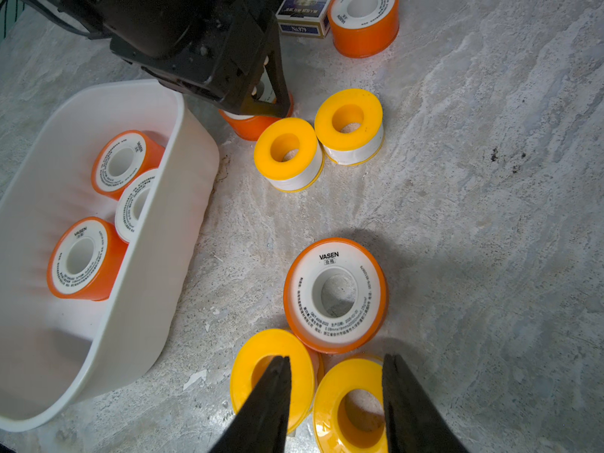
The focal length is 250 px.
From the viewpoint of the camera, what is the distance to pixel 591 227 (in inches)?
5.64

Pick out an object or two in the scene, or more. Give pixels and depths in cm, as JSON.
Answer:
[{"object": "grey marble tabletop", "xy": [512, 234], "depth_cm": 15.8}, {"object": "shallow white plastic tray", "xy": [182, 234], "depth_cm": 22.3}]

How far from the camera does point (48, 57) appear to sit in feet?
1.399

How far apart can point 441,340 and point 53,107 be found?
0.518 metres

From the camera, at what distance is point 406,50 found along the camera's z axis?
0.765 ft

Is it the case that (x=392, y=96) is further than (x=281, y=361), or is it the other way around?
(x=392, y=96)

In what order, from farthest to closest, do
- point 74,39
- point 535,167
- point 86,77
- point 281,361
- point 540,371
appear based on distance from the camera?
point 74,39
point 86,77
point 535,167
point 540,371
point 281,361

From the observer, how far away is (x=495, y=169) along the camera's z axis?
0.570 feet

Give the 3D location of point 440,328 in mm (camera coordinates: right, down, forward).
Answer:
(91, 62, 157)

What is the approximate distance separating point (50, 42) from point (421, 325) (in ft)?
2.099

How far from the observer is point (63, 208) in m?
0.279

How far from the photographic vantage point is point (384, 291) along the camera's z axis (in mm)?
154

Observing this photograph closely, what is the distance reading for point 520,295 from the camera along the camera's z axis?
14.7 cm

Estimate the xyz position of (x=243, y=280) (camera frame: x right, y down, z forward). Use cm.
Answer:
(-4.6, 4.1, 21.7)

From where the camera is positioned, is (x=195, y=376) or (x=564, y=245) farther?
(x=195, y=376)

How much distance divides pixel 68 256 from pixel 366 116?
0.284 m

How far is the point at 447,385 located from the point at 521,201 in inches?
4.98

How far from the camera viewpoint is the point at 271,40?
0.184 metres
